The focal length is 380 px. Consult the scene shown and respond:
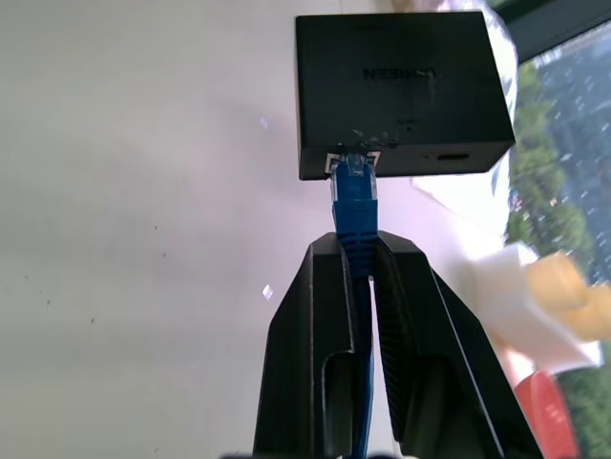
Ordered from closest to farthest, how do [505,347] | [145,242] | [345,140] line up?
[345,140], [145,242], [505,347]

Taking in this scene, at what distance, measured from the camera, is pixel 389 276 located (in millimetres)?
76

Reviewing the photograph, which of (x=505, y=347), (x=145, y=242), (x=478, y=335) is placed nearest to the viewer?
(x=478, y=335)

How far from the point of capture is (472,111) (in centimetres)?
9.7

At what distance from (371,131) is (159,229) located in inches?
4.22

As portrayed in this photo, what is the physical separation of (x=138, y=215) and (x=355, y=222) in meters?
0.104

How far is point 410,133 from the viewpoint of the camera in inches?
3.75

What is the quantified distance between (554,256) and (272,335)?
40.0cm

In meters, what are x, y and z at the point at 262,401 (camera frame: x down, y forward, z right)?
(0.027, 0.060, -0.006)

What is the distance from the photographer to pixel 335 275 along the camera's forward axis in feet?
0.252

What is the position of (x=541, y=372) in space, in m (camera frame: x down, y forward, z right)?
(0.133, 0.348, 0.225)

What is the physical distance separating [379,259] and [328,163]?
0.098 ft

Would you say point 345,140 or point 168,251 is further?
point 168,251

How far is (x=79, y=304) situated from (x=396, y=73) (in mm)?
129

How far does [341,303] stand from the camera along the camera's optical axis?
6.9 centimetres

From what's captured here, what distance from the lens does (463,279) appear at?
39.2cm

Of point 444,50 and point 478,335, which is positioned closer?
point 478,335

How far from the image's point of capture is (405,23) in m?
0.105

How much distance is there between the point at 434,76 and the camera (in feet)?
0.328

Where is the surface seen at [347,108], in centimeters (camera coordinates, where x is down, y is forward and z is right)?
(-3.1, 9.7, 1.2)

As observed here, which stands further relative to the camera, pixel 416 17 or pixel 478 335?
pixel 416 17

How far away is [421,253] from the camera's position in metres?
0.081

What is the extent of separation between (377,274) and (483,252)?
0.415m
